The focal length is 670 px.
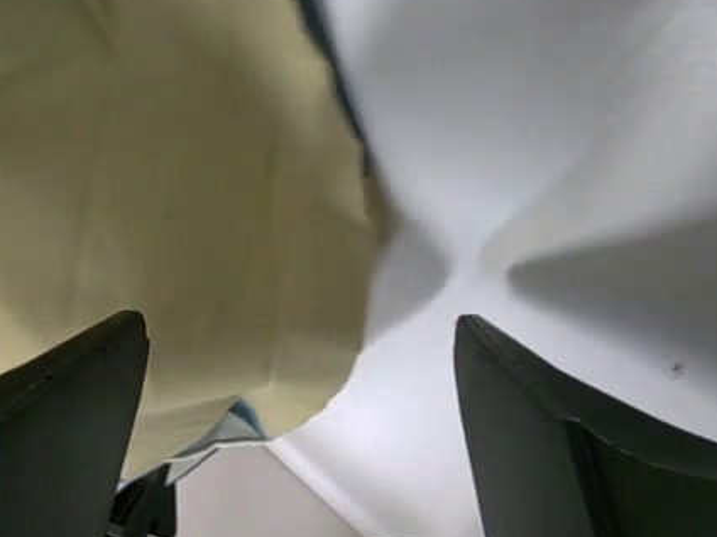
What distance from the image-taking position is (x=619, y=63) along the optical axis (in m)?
0.090

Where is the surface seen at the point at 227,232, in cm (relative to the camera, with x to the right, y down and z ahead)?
(-3.2, -0.9, 16.0)

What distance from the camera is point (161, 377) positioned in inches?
6.43

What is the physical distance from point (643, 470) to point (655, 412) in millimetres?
93

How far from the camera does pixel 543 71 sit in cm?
10.0

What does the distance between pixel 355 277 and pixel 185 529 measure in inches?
32.27

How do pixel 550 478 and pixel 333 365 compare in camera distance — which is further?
pixel 333 365

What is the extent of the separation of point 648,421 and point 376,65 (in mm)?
77

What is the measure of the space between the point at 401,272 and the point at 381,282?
0.052 feet

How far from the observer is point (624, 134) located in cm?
9.9

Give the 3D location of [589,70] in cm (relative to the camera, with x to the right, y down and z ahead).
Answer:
(3.2, -2.8, 9.4)

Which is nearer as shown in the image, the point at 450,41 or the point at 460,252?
the point at 450,41

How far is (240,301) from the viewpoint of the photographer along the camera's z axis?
16.2 cm

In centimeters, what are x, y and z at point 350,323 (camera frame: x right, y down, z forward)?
(-0.2, 1.3, 16.5)

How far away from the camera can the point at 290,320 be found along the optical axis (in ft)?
0.532

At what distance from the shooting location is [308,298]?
0.529 ft

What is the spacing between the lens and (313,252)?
0.159m

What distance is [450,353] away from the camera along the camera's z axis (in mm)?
206

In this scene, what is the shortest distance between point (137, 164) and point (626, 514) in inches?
5.10

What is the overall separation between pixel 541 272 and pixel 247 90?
0.077 metres

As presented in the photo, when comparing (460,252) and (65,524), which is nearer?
(65,524)
